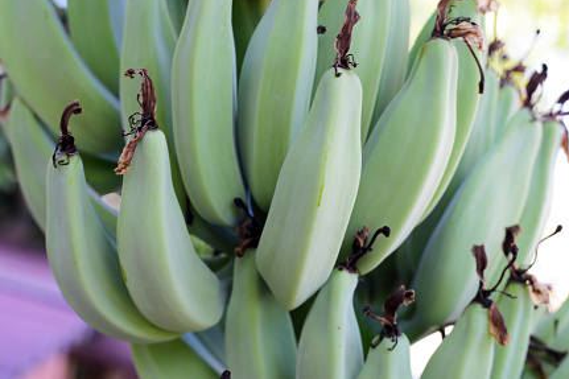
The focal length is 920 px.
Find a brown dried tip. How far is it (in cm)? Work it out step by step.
Pixel: (137, 123)
Edge pixels: (124, 173), (148, 74)
Size in pixels = sqrt((148 - 124)^2 + (173 - 74)^2) = 102 px
Physical size ≈ 5.4 cm
Depth = focal length * physical size / size in pixels = 920 * 5.4 / 102 = 48.7 cm
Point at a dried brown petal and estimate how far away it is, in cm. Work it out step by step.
Pixel: (498, 325)
Edge pixels: (493, 301), (503, 345)
Size in pixels = sqrt((503 - 493)^2 + (345 - 301)^2) = 45 px
Physical size ≈ 2.5 cm
Depth = focal length * physical size / size in pixels = 920 * 2.5 / 45 = 51.1 cm
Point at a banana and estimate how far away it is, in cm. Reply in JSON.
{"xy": [314, 186], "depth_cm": 48.3}
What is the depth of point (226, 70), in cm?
54.8
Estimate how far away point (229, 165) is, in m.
0.55
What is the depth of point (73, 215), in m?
0.52
